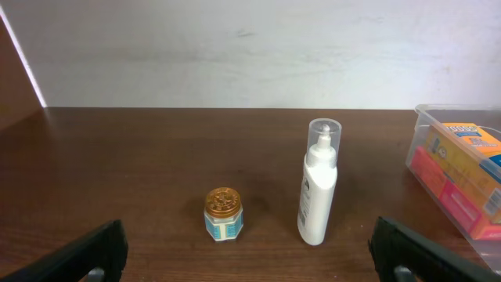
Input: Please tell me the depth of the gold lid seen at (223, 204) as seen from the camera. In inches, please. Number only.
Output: 10.8
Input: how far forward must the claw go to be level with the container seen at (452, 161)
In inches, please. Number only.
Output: 7.9
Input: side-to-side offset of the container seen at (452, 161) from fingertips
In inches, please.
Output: right: 9.9
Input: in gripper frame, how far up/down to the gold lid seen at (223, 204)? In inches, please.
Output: down: 4.3
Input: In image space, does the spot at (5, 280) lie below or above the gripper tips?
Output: below
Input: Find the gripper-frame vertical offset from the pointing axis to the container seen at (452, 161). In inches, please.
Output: down: 3.5
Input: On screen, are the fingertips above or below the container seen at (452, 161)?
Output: below
